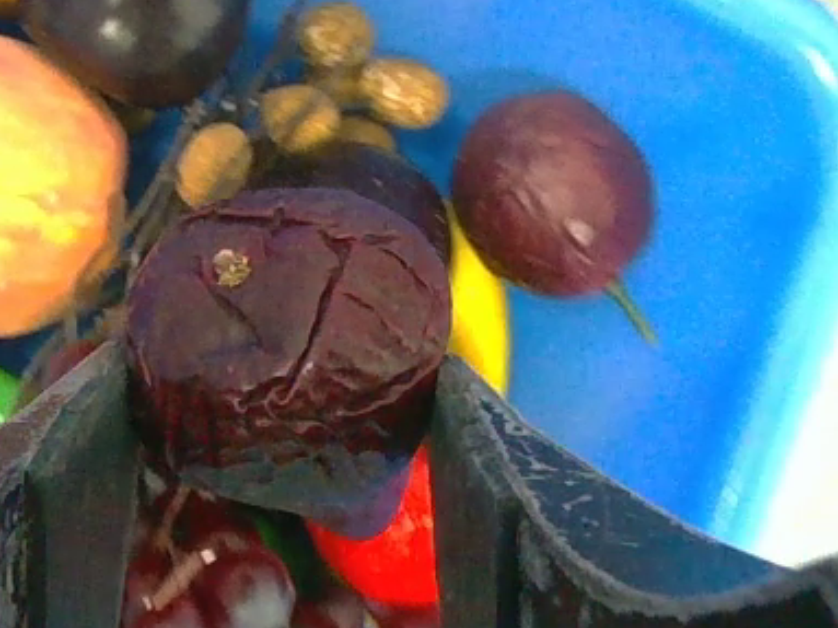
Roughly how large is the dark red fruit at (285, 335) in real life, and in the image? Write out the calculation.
True size ≈ 4.6 cm
Edges: (235, 498), (331, 188)
Size in the image = √((331 − 235)² + (498 − 188)²) = 325 px
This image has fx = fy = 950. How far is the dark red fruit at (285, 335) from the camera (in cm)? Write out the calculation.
Distance from the camera = focal length × true size ÷ size in the image = 950 × 4.6 ÷ 325 = 13.4 cm
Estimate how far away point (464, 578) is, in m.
0.108
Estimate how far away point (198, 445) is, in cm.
12.8
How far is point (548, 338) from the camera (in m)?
0.296
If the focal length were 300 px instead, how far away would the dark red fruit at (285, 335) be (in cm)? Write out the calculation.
Distance from the camera = focal length × true size ÷ size in the image = 300 × 4.6 ÷ 325 = 4.2 cm
